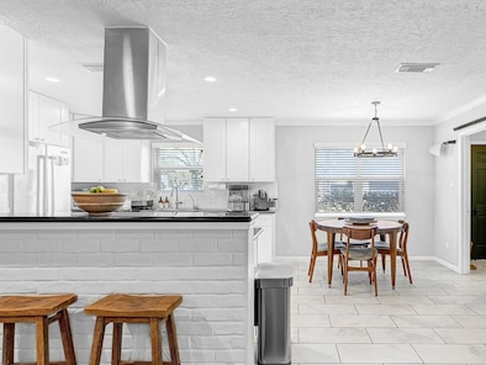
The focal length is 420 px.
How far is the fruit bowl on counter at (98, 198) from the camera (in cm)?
264.3
